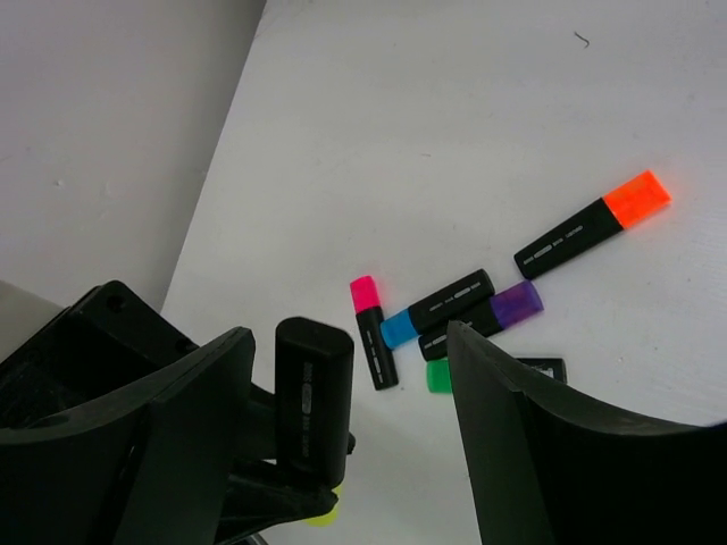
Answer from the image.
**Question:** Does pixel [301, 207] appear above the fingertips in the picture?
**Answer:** yes

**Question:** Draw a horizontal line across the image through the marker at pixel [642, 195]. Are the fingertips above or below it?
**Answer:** below

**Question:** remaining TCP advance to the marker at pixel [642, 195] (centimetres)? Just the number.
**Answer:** 14.1

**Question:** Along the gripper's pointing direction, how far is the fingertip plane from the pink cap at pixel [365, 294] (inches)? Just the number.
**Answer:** 6.9

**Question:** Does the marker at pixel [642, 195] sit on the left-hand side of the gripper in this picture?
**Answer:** no

